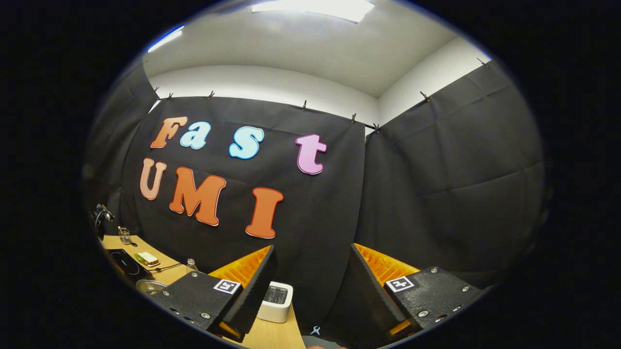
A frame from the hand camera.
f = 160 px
The scene depth at the spot at pixel (351, 210) is eight hundred twenty-four millimetres.
The estimated depth of the spot at pixel (400, 155) from the camera is seven hundred sixty millimetres.
The spot at pixel (220, 73) has a depth from the camera of one thousand five hundred thirty-two millimetres.
The spot at pixel (418, 240) is at a depth of four hundred ninety-two millimetres.
Looking through the camera, the spot at pixel (394, 195) is about seven hundred twenty-one millimetres away.
For the spot at pixel (303, 87) versus the spot at pixel (390, 124), closer to the camera is the spot at pixel (390, 124).
The Euclidean distance from the spot at pixel (303, 87) to the spot at pixel (418, 240) measures two thousand two hundred seventy-seven millimetres.
